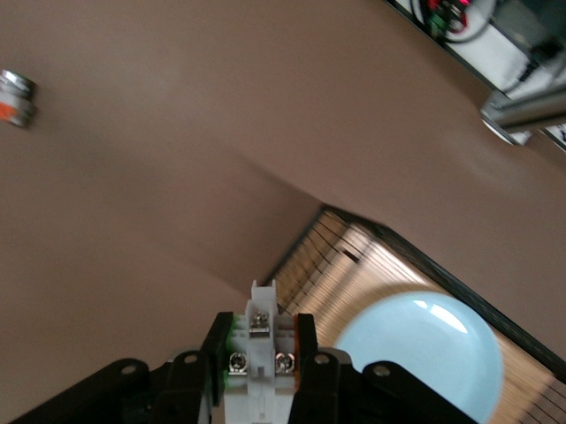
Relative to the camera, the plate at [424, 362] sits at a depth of 36.5 cm.
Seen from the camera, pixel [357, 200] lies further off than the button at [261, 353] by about 36.8 cm.
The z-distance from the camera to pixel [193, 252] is 50.1 cm.
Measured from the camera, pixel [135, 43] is 46.8 cm away.
